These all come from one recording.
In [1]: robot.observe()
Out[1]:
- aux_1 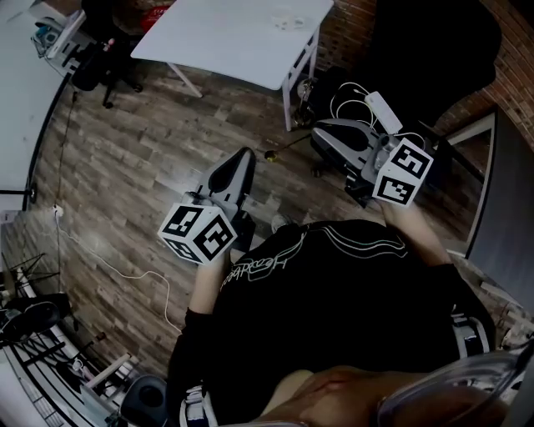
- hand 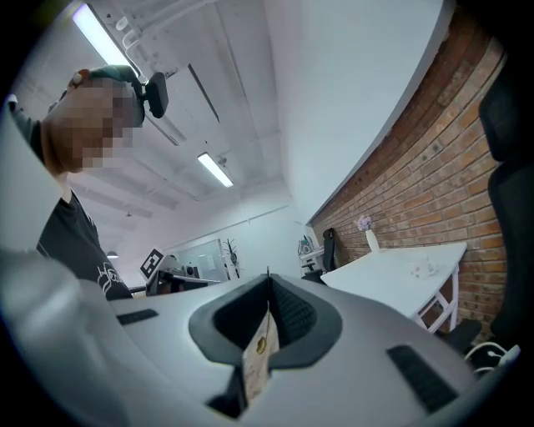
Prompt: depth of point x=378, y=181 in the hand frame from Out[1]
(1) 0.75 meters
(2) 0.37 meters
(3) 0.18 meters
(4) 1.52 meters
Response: 1

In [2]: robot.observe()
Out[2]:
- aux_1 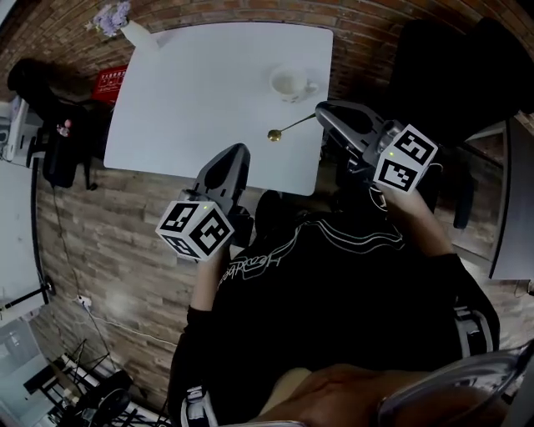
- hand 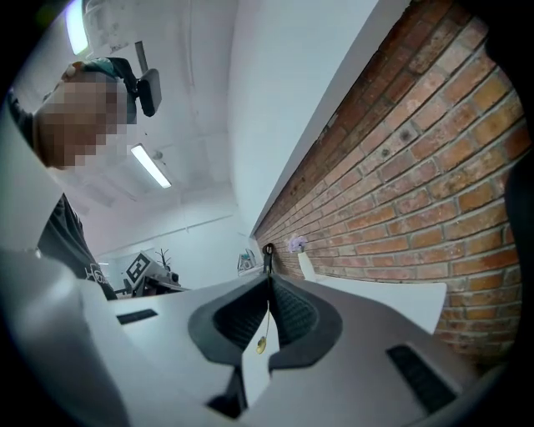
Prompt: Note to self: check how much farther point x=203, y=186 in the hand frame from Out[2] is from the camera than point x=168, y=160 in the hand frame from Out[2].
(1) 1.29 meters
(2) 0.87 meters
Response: 1

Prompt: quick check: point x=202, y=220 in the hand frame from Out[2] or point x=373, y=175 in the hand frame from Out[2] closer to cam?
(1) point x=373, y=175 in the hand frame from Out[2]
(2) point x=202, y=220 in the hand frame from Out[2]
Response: 1

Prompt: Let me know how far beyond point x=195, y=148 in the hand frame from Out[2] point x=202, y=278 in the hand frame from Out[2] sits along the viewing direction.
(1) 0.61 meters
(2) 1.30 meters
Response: 1

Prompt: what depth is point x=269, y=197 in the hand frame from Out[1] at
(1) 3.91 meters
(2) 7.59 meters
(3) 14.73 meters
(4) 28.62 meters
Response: 1

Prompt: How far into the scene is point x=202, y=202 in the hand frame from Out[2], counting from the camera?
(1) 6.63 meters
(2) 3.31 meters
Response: 2

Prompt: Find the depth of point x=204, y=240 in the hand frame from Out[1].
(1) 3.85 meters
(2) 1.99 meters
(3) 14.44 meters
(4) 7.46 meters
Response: 1

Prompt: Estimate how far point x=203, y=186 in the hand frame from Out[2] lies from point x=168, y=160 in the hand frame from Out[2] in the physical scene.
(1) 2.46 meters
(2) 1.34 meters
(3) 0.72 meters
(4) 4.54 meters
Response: 2

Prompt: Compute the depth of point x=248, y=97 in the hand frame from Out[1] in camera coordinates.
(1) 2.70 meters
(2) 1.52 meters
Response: 2

